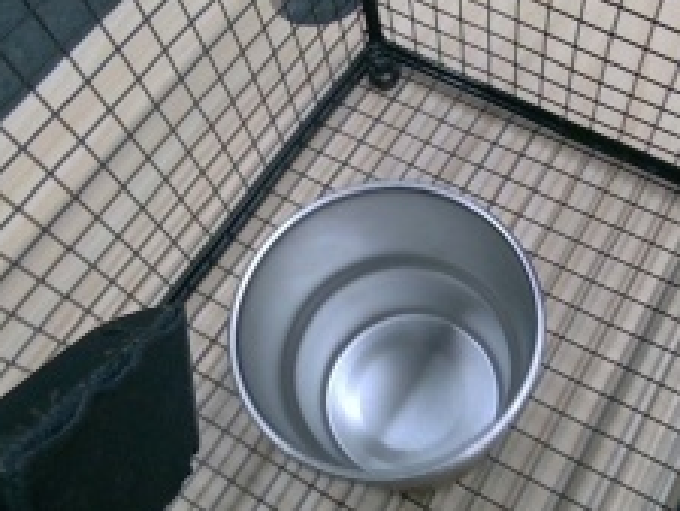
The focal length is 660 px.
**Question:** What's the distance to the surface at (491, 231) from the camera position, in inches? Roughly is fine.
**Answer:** 7

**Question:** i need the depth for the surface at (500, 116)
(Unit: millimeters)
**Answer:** 290

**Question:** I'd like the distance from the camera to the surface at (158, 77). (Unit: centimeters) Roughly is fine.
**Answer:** 33

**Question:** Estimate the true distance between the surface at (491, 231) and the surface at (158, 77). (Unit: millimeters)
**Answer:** 221

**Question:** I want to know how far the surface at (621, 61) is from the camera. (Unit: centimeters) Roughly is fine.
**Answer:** 30

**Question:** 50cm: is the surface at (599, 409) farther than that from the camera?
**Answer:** No.

